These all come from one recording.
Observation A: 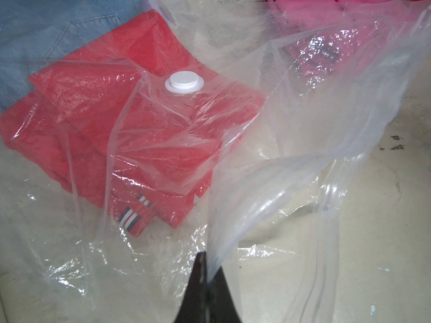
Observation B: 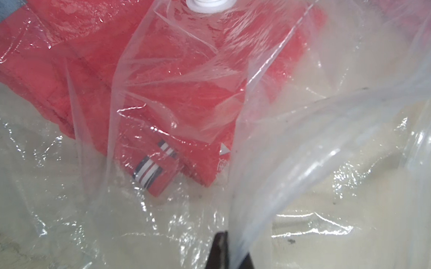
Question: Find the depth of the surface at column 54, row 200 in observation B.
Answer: Its depth is about 25.8 cm.

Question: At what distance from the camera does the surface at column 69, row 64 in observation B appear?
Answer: Looks like 25.5 cm.

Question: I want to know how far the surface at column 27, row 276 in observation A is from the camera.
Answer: I'd estimate 20.8 cm.

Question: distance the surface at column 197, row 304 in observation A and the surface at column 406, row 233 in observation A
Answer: About 33.7 cm.

